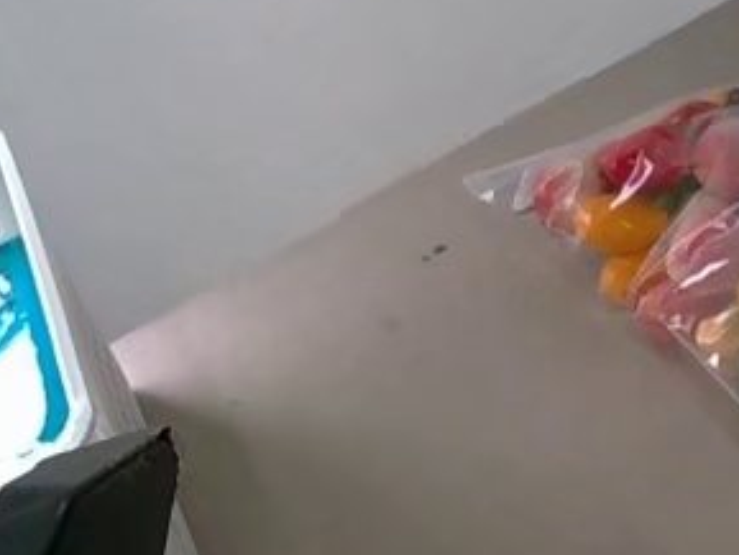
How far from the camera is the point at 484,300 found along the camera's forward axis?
446 mm

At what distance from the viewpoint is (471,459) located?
37.1 cm

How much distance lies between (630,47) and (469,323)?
20.7 centimetres

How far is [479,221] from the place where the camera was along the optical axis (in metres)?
0.501

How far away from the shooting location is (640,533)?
0.314 meters

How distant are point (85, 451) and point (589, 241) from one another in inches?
13.46

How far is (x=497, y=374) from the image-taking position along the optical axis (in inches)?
15.88

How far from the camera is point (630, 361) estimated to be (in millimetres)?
380

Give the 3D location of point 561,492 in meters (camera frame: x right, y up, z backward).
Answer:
(0.066, -0.074, -0.340)

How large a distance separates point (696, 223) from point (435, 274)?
143mm

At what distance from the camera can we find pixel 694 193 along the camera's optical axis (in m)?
0.387

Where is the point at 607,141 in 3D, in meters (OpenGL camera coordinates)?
(0.103, 0.058, -0.443)

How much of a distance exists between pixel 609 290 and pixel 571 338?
2.5cm

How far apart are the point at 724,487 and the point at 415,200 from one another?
0.869 feet

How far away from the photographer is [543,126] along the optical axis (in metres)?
0.559

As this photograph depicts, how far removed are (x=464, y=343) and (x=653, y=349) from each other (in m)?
0.083

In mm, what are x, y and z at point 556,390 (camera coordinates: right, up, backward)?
(72, -43, -383)

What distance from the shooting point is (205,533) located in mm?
398
